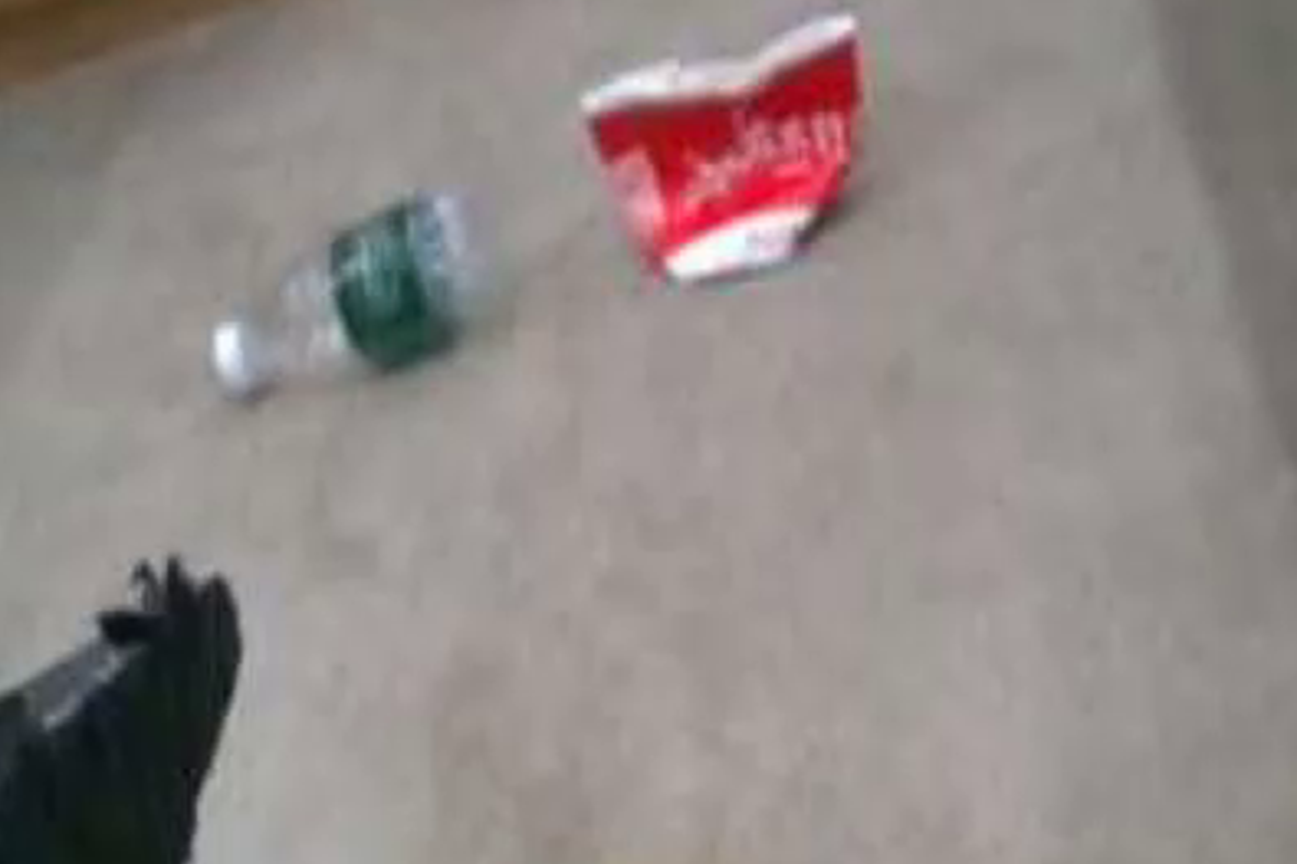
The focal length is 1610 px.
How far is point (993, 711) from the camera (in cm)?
65.8
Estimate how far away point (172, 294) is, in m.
1.12
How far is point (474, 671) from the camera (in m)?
0.77
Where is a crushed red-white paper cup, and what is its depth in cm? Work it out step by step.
Location: (730, 156)
Edge pixels: (616, 192), (860, 125)
Size in the image = √((860 − 616)² + (192 − 125)²) = 253 px
True size ≈ 14.7 cm
Distance = focal length × true size / size in the image = 1610 × 14.7 / 253 = 93.5 cm
